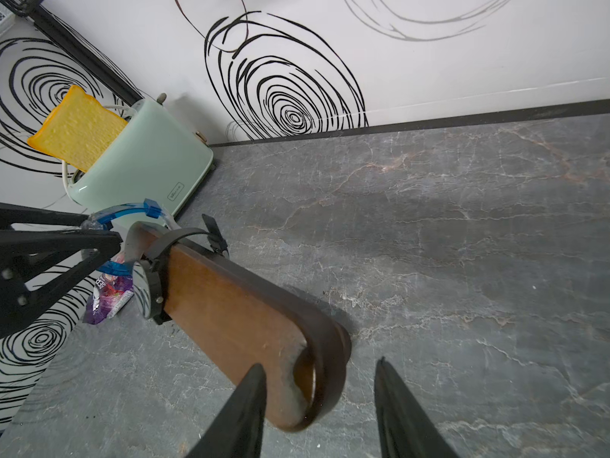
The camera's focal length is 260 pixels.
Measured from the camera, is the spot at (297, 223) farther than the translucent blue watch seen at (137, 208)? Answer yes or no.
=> yes
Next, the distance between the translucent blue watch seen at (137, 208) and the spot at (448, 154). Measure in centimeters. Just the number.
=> 33.1
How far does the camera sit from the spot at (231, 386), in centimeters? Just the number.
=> 30.1
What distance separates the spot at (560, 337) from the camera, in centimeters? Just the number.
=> 17.0
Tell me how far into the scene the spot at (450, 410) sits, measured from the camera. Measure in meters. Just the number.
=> 0.185
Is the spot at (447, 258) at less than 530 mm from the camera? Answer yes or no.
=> yes
